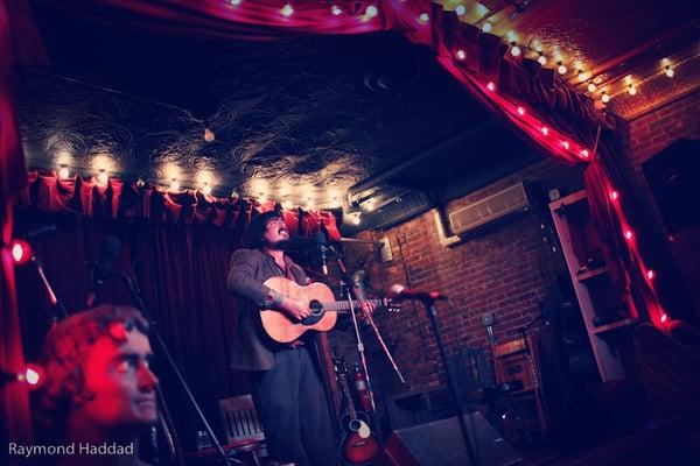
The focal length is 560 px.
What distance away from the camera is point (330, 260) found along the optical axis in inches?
330

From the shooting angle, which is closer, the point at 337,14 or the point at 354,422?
the point at 337,14

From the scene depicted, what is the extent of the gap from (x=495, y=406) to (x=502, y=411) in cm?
10

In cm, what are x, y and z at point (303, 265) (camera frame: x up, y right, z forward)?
(-45, -65, 782)

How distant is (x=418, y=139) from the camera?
263 inches

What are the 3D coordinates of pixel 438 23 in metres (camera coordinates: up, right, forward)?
(1.48, 0.62, 3.95)

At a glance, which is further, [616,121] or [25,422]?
[616,121]

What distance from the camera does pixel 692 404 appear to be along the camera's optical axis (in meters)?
4.30

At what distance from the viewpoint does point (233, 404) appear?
209 inches

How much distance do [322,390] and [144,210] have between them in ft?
10.6

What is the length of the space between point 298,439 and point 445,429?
94 centimetres

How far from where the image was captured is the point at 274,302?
3941mm

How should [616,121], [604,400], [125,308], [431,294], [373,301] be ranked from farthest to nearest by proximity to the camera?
[616,121] → [373,301] → [604,400] → [431,294] → [125,308]

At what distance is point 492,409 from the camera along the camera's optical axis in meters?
6.16

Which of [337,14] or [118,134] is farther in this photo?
[118,134]

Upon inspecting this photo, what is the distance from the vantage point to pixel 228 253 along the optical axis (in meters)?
7.05

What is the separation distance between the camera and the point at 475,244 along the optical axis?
294 inches

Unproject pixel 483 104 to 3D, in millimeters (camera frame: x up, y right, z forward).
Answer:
(1015, 1051, 4391)

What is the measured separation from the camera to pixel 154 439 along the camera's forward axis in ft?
9.68

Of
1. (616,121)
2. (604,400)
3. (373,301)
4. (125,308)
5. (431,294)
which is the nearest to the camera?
(125,308)

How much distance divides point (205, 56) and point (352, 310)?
2.28 metres

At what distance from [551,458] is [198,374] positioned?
12.5ft

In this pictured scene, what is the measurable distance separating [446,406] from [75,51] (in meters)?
5.56
